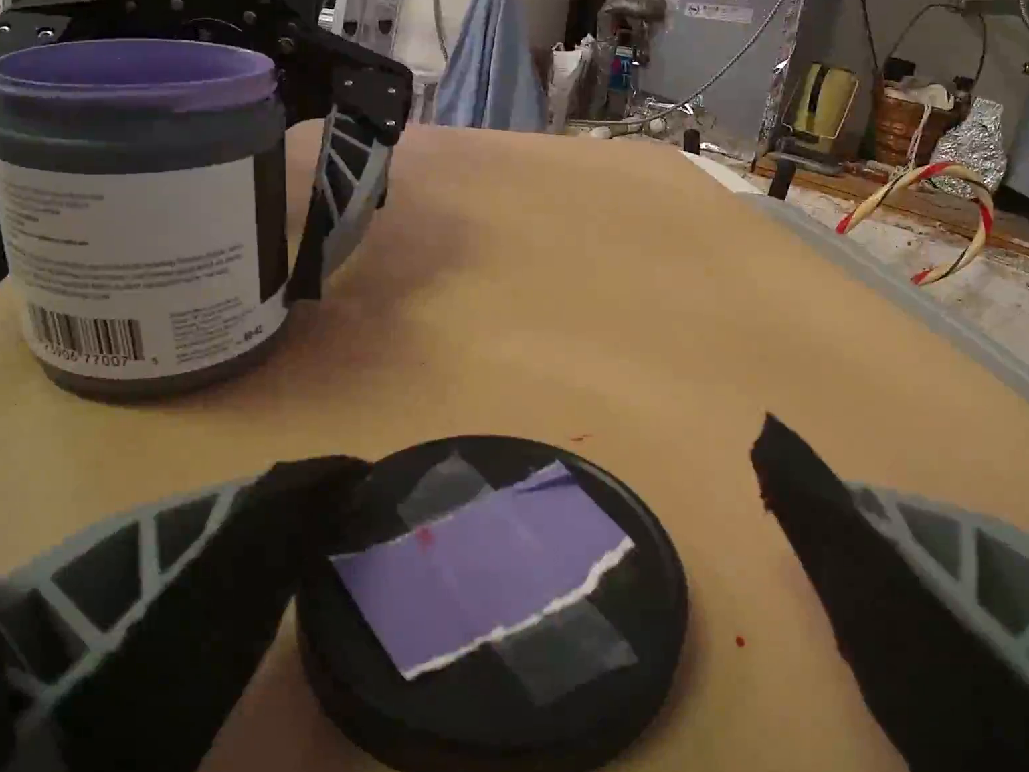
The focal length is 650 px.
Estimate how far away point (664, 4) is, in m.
1.44
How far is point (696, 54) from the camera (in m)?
1.43
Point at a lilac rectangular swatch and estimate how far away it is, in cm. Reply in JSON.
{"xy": [460, 583], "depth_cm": 11.3}
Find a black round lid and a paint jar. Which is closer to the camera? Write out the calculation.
Black round lid: pixel (460, 726), depth ≈ 9.1 cm
Paint jar: pixel (133, 150), depth ≈ 12.9 cm
Depths: 9.1 < 12.9
Answer: black round lid
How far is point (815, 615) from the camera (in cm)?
12.8
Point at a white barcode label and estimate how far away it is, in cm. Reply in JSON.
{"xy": [115, 339], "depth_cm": 14.4}
